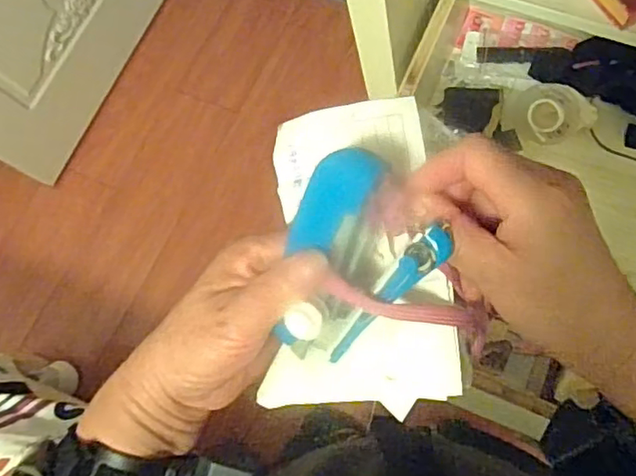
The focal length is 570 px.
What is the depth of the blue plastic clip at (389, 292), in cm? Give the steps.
Edges: (331, 352), (452, 239)
True size ≈ 7.7 cm
Size in pixels = √((452 − 331)² + (352 − 239)²) = 166 px
Distance from the camera = focal length × true size ÷ size in pixels = 570 × 7.7 ÷ 166 = 26.4 cm
